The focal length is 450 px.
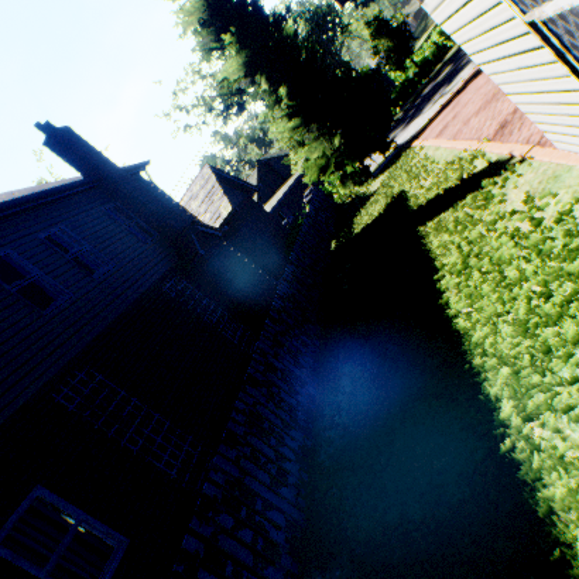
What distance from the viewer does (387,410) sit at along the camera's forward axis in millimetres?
4825

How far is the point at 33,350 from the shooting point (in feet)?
26.4

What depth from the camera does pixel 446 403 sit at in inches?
153

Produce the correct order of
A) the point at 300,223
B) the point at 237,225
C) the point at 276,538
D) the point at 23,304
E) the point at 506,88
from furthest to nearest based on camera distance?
1. the point at 300,223
2. the point at 237,225
3. the point at 23,304
4. the point at 506,88
5. the point at 276,538

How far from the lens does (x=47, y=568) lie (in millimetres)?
5640

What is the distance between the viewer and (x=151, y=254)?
13225 millimetres

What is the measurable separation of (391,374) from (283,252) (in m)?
16.3

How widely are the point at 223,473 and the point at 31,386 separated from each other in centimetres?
457

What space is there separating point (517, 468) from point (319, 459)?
314 centimetres

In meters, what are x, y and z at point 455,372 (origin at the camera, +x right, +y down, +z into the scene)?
(1.50, 0.76, 4.04)

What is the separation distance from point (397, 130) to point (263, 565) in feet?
107

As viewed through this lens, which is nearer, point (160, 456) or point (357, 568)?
point (357, 568)

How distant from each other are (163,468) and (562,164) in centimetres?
771

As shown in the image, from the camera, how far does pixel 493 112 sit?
34.2 ft

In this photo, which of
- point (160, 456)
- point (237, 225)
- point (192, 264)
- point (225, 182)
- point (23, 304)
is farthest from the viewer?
point (225, 182)

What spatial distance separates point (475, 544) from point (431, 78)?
38768 millimetres

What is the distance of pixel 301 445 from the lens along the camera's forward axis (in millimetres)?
5959

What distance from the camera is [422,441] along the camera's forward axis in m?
3.90

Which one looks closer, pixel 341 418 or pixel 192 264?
pixel 341 418

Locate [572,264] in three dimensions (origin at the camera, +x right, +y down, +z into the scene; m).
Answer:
(2.48, -0.20, 3.98)

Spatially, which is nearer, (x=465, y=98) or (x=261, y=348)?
(x=261, y=348)

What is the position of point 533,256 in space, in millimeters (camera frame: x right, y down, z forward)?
(2369, -306, 4424)

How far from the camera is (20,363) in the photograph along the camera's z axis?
7673 mm
